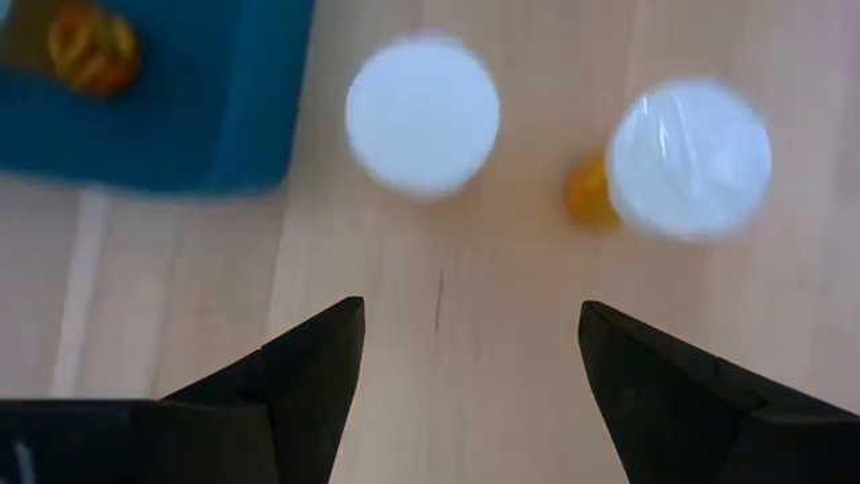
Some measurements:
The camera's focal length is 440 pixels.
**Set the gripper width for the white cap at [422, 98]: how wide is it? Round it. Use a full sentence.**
To grasp the white cap at [422, 98], the gripper must open about 0.04 metres.

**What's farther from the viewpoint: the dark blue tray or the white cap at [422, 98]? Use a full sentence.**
In this photo, of the dark blue tray and the white cap at [422, 98], the more distant one is the dark blue tray.

